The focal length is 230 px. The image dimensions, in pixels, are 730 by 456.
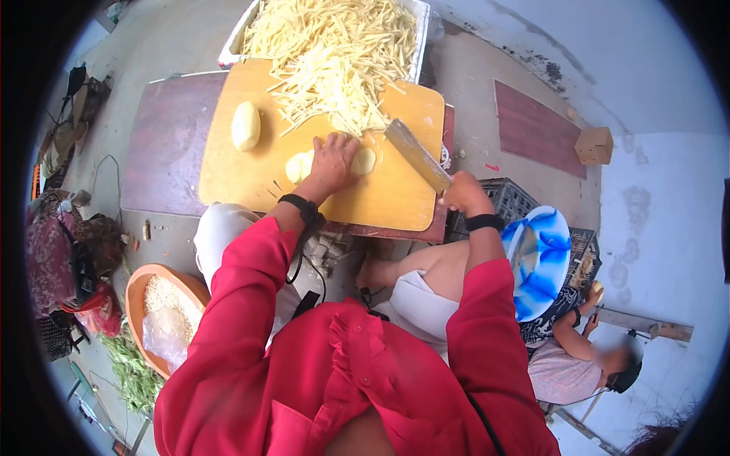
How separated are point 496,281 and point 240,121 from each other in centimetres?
58.4

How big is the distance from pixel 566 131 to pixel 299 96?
1.591 metres

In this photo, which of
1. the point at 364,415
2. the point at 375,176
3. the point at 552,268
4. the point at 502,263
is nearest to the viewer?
the point at 364,415

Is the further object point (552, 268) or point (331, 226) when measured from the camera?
point (552, 268)

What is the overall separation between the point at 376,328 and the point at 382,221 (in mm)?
299

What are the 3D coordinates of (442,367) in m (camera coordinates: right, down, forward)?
(0.070, 0.165, 0.245)

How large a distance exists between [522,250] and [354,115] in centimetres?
71.3

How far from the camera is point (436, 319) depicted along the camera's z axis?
40.3cm

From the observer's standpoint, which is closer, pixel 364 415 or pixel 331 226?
pixel 364 415

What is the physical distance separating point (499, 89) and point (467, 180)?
0.938m

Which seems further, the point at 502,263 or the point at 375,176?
the point at 375,176

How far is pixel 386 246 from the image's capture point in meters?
0.832

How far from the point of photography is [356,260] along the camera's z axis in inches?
32.72

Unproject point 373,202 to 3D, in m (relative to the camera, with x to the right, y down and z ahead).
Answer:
(-0.026, -0.069, 0.538)

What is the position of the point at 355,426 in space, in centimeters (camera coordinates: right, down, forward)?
(-2.6, 17.4, 15.6)

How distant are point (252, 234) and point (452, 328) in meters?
0.351

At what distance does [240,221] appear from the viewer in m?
0.320

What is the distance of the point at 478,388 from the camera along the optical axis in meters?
0.215

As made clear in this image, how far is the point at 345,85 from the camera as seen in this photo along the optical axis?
1.521ft

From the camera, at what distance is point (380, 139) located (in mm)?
534

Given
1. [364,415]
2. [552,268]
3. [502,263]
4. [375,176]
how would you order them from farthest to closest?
[552,268] > [375,176] > [502,263] > [364,415]

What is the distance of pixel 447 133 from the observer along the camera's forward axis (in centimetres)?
60.3

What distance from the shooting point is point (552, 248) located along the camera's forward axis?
0.731 m
